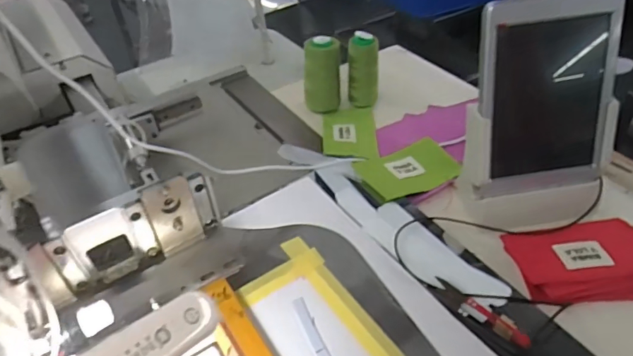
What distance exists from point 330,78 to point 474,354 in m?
0.458

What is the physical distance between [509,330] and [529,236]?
0.140 meters

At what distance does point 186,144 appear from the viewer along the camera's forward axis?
681mm

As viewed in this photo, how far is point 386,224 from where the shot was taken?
54.6 cm

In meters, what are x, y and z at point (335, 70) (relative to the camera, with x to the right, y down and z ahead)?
(0.029, -0.167, 0.736)

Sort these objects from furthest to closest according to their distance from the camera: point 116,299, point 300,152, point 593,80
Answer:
point 300,152
point 593,80
point 116,299

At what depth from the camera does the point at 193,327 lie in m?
0.276

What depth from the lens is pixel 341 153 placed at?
667 mm

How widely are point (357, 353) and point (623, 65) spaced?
1.422 ft

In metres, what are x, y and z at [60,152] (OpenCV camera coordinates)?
(-0.281, -0.028, 0.520)

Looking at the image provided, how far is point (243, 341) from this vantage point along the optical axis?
0.426 m

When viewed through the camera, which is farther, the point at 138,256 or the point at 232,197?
the point at 232,197

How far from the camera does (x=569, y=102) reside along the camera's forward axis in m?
0.549

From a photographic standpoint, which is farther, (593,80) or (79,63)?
(79,63)

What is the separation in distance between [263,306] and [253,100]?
1.362 ft

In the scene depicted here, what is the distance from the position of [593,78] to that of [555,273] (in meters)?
0.221

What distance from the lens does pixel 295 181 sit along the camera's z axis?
0.622m

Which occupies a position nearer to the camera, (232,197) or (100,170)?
(100,170)

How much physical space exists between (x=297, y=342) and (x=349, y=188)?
21.6cm

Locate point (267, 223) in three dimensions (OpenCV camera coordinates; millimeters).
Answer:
(-59, 55, 573)

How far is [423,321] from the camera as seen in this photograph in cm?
45.8

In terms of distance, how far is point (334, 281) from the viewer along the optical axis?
1.608 feet

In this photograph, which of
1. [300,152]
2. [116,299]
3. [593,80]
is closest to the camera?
[116,299]
